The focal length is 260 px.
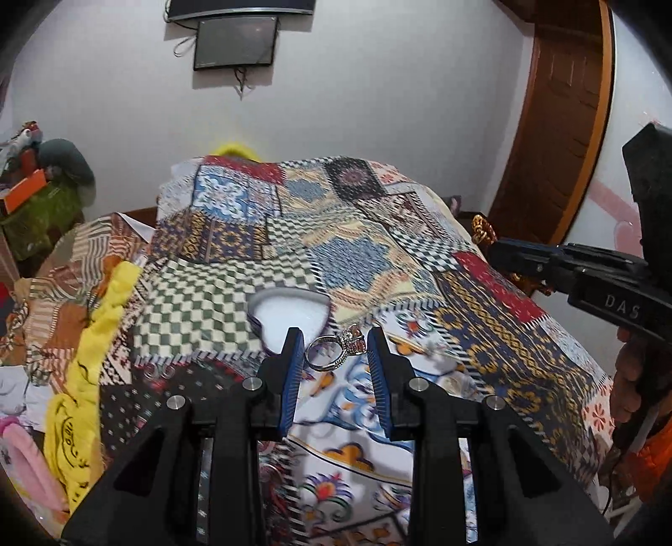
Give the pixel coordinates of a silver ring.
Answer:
(333, 354)

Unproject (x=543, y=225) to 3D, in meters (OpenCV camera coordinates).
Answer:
(1.547, -0.342, 1.458)

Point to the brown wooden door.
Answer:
[558,125]

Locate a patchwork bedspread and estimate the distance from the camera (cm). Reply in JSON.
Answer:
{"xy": [379, 253], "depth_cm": 41.2}

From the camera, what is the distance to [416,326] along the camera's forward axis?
0.28 meters

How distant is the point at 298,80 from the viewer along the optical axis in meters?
1.07

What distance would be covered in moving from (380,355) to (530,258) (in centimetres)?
10.5

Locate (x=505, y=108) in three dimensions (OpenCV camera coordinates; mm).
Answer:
(1372, -1326, 1451)

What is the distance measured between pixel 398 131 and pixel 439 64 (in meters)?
0.58

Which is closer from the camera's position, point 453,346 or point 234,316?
point 453,346

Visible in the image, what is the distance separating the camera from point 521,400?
0.608 ft

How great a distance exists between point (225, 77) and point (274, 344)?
1.34 m

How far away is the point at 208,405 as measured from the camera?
69 millimetres

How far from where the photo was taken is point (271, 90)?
1.06m

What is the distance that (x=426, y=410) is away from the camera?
2.56 inches

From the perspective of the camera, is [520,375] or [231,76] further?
[231,76]

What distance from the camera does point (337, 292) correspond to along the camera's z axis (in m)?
0.36

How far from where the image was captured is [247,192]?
1.857 feet

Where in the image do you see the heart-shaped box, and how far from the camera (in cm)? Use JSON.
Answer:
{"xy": [290, 315], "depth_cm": 29.5}

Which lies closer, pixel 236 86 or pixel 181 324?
pixel 181 324

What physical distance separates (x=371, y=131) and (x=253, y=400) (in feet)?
5.23
